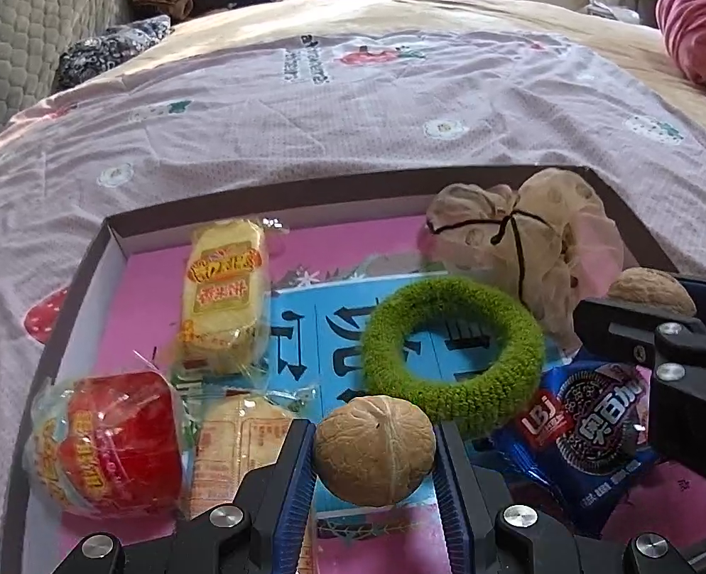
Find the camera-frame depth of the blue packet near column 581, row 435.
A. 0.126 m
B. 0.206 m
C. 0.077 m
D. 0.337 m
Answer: A. 0.126 m
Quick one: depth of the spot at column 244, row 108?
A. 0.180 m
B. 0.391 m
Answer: B. 0.391 m
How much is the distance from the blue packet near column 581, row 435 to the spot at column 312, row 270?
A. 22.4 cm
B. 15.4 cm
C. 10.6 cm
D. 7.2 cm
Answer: B. 15.4 cm
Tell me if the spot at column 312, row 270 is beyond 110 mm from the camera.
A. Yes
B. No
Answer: A. Yes
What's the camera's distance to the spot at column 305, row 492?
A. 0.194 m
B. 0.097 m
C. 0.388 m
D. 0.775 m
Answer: B. 0.097 m
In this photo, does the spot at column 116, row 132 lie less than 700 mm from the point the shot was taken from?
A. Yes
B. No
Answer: A. Yes
